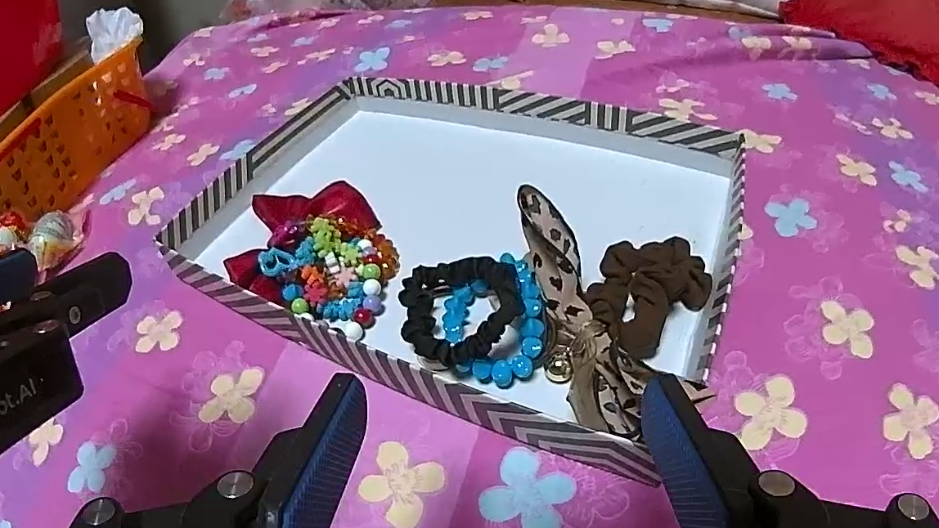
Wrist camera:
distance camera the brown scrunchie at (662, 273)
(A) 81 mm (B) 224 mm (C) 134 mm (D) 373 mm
(B)
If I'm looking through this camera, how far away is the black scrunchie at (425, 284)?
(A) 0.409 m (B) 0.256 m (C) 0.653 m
(B)
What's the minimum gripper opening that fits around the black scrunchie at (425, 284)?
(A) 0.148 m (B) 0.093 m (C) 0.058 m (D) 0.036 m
(C)
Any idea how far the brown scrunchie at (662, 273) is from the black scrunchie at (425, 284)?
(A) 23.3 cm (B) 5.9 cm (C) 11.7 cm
(C)
